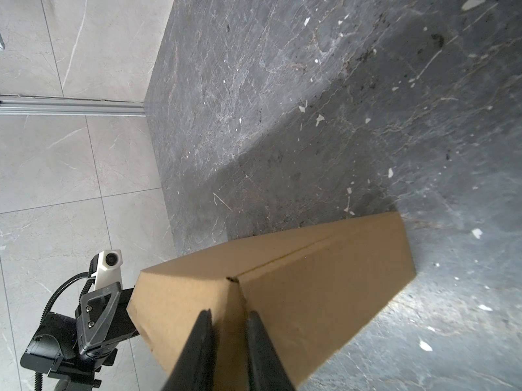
Figure out the distance from the fingertips to the box at (321, 288). I need it in cm.
approx. 5.2cm
